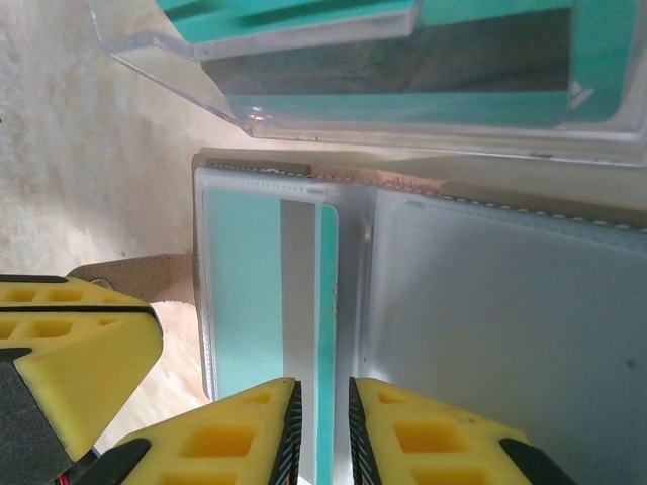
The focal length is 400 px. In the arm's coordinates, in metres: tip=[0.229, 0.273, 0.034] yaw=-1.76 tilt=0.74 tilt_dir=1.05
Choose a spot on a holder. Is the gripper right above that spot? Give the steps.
Holder: pixel (404, 71)
Going straight down, the gripper lands at: (365, 370)
Error right in the image ≈ 0.013 m
Error up in the image ≈ 0.071 m
Image right, in the arm's axes = (cos(yaw), sin(yaw)) = (cos(-1.76), sin(-1.76)) = (-0.188, -0.982)
Image up, in the arm's axes = (-sin(yaw), cos(yaw)) = (0.982, -0.188)
Move = error right · image right + error up · image up = 0.013 · (-0.188, -0.982) + 0.071 · (0.982, -0.188) = (0.067, -0.026) m
Target = tip + move = (0.229, 0.273) + (0.067, -0.026) = (0.296, 0.247) m
Distance to move = √(0.067² + (-0.026)²) = 0.072 m
Lined up (within 0.02 m)? 0.072 ≥ 0.02, so no
